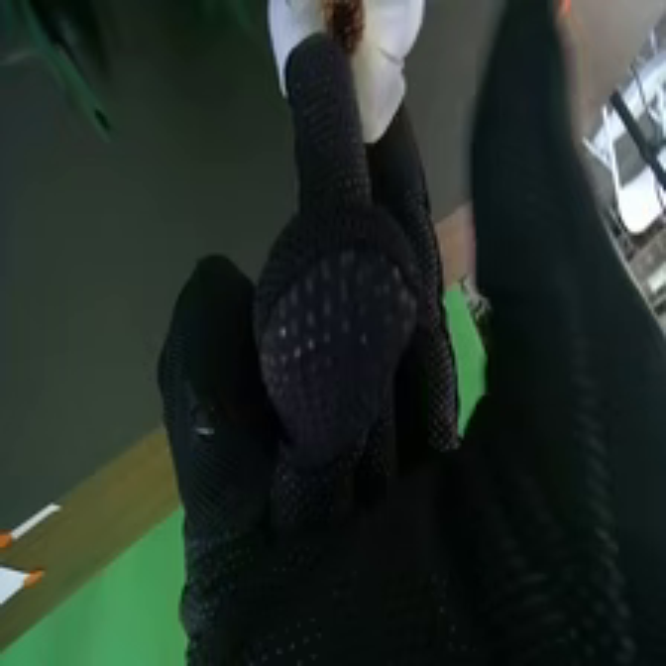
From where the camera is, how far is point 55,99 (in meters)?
0.119

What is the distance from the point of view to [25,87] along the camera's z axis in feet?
0.372

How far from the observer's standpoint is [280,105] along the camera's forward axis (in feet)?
0.538

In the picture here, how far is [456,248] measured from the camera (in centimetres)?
39.6

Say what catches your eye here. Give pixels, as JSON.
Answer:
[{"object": "larger white flower", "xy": [390, 37]}]

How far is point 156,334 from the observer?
215 mm
